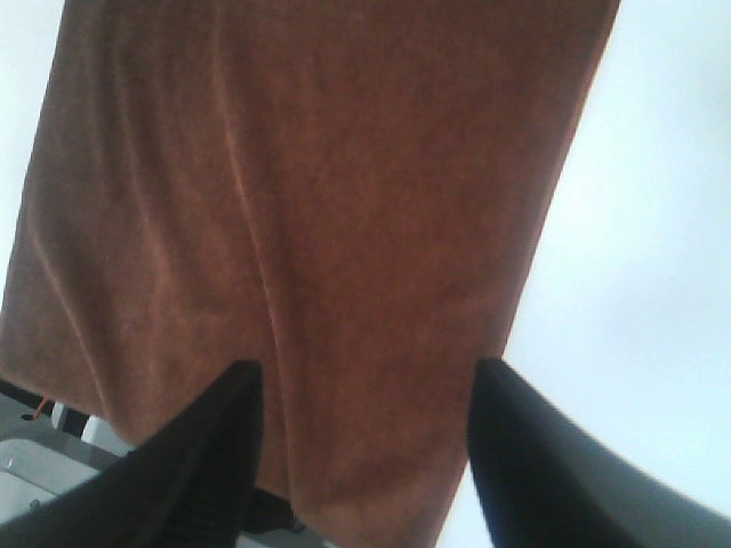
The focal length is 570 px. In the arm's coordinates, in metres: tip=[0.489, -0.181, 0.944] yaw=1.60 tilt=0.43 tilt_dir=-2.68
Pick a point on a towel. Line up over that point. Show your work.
Towel: at (320, 204)
Spot straight below the gripper: (425, 319)
Gap right in the image ~ -0.060 m
Gap up in the image ~ 0.065 m
Image right, in the arm's axes = (cos(yaw), sin(yaw)) = (cos(1.60), sin(1.60)) = (-0.029, 1.000)
Image up, in the arm's axes = (-sin(yaw), cos(yaw)) = (-1.000, -0.029)
Move = gap right * image right + gap up * image up = -0.060 * (-0.029, 1.000) + 0.065 * (-1.000, -0.029) = (-0.063, -0.062) m
New position = tip + move = (0.489, -0.181) + (-0.063, -0.062) = (0.426, -0.243) m
Length of the move = sqrt((-0.063)**2 + (-0.062)**2) = 0.088 m
Already lined up (within 0.02 m)? 0.088 >= 0.02, so no
